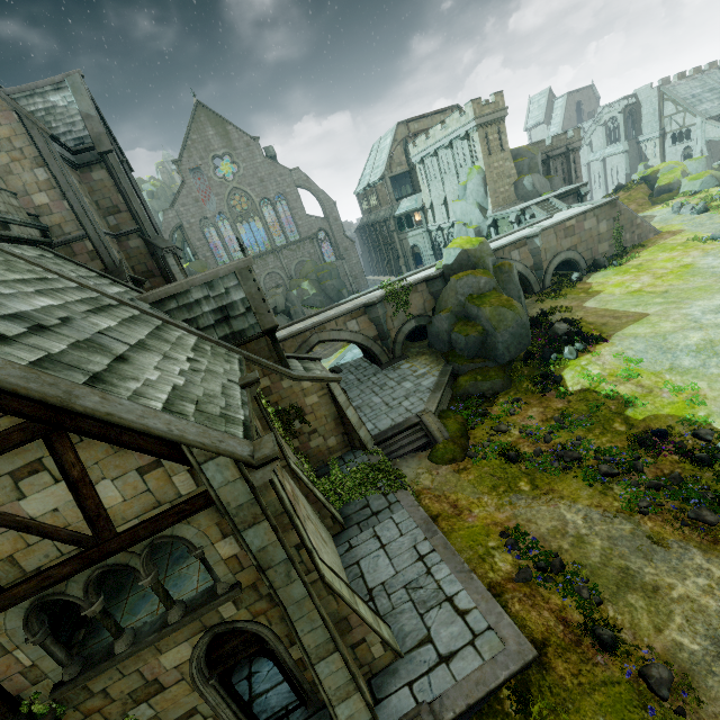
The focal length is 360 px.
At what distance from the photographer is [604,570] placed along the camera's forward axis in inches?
410

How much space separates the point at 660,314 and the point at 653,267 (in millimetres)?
9321

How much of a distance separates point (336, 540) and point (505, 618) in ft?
19.9

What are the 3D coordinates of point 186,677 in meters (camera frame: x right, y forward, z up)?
(-3.57, 7.40, -6.53)

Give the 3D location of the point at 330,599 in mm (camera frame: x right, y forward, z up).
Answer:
(-662, 7992, -5307)

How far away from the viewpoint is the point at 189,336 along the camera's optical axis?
13773 millimetres

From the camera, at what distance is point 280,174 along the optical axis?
5181 cm

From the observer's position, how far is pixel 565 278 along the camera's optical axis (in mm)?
30031

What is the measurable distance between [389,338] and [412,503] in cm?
1459

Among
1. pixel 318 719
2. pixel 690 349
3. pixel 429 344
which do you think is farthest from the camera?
pixel 429 344

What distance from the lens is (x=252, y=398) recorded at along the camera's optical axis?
11.4 meters

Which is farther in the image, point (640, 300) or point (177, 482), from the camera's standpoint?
point (640, 300)

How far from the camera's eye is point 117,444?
5.88 metres

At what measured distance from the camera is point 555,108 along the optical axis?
233 ft

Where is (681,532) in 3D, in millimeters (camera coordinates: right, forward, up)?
(9514, 10664, -5115)

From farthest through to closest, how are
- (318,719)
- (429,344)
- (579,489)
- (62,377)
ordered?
(429,344), (579,489), (318,719), (62,377)

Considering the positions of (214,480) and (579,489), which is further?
(579,489)

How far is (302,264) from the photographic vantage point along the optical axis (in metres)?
55.6

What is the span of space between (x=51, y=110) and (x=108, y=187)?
442cm

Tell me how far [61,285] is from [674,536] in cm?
2046

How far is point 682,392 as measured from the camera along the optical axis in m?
15.2

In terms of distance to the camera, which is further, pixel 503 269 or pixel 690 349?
pixel 503 269

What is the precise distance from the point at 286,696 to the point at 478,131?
145ft
